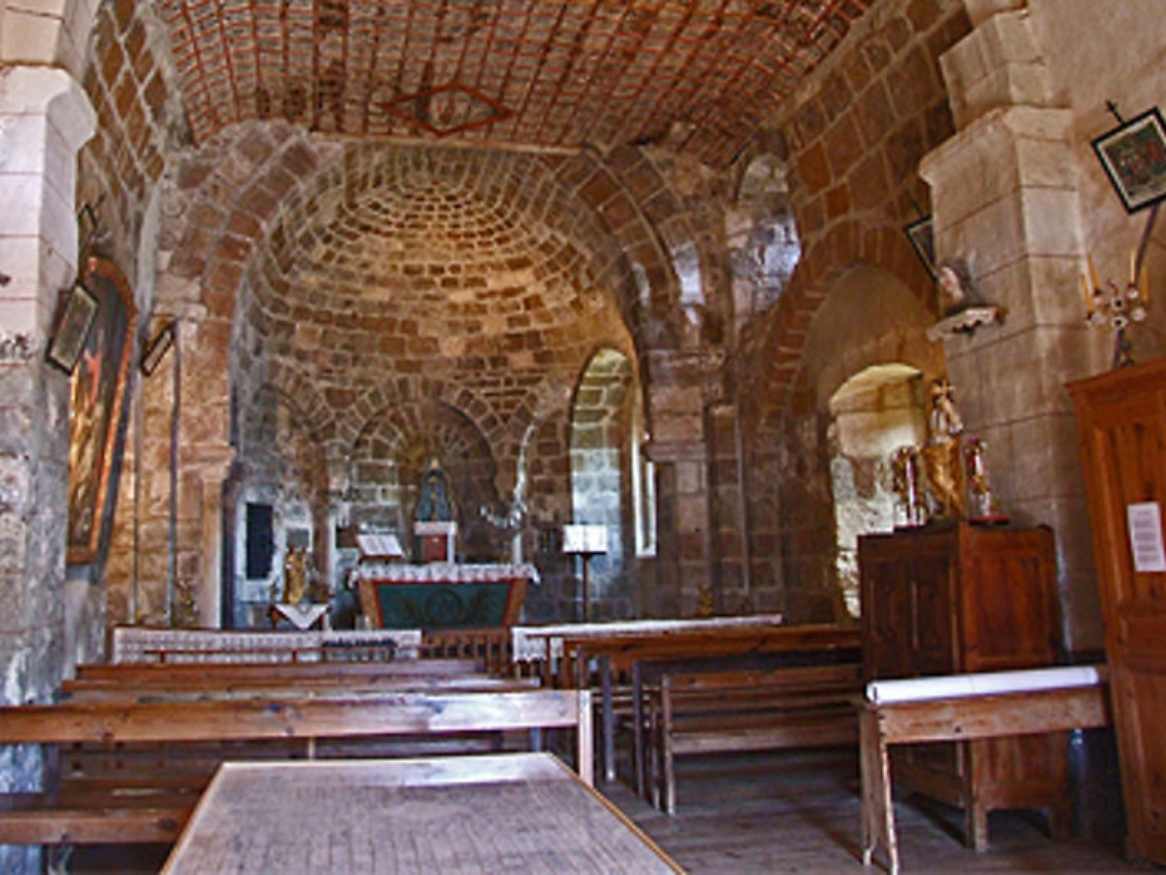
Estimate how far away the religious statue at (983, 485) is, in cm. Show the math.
Edge pixels: (968, 438), (987, 521)
Physical span ≈ 38.4 cm
Span in pixels = √((987 − 968)² + (521 − 438)²) = 85 px
Focal length ≈ 1160 px
Distance from the camera = focal length × physical span / span in pixels = 1160 × 38.4 / 85 = 524.0 cm
